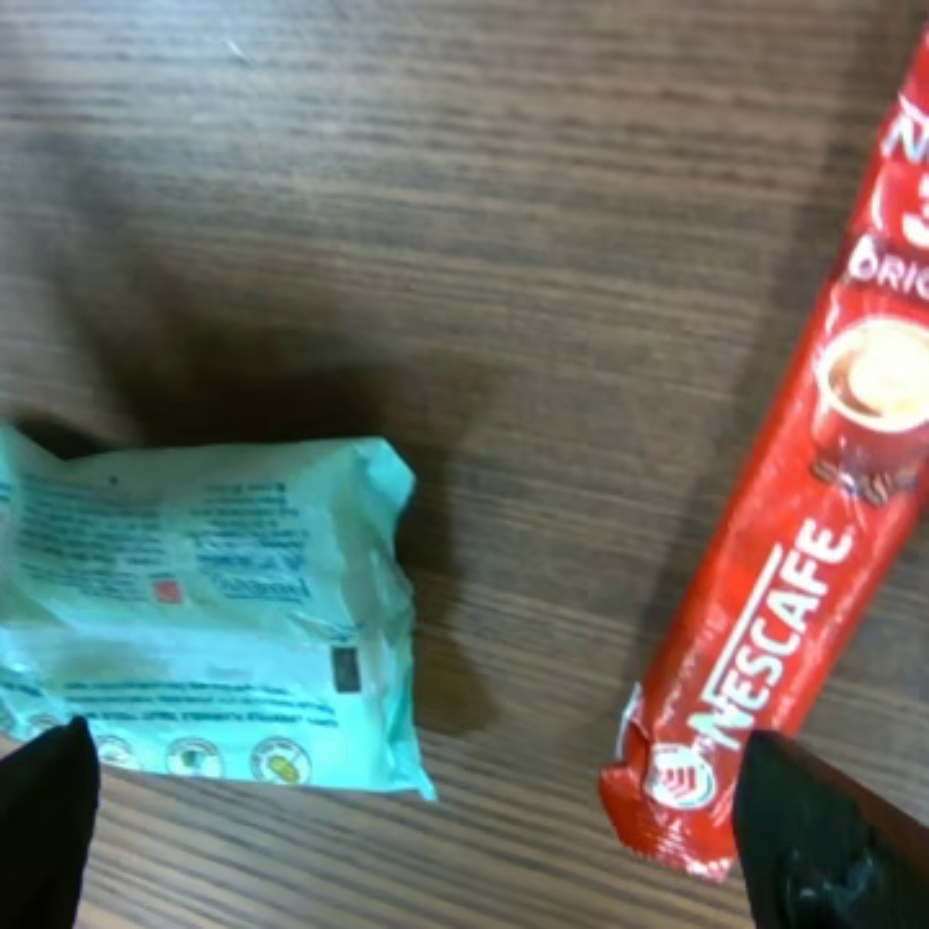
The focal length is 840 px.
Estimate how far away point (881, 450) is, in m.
0.130
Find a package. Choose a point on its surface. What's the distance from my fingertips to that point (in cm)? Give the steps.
Where the fingertips would meet: at (413, 769), depth ~ 9.5 cm
Package: at (184, 592), depth ~ 16.2 cm
Forward = object depth - fingertip depth = 16.2 - 9.5 = 6.7 cm
Right of the fingertips ~ -4.4 cm
Down from the fingertips ~ -1.0 cm
Total distance = sqrt(forward**2 + right**2 + down**2) = sqrt(6.7**2 + (-4.4)**2 + (-1.0)**2) = 8.1 cm
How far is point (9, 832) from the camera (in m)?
0.075
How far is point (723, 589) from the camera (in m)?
0.148
